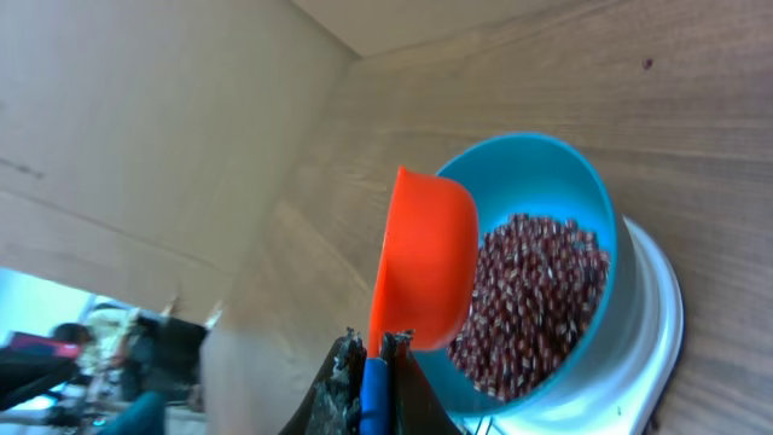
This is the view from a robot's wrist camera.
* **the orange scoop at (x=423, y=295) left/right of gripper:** Right.
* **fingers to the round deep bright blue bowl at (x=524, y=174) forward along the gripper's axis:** 0.180 m.
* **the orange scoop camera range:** 0.114 m.
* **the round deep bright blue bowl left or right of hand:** Right.
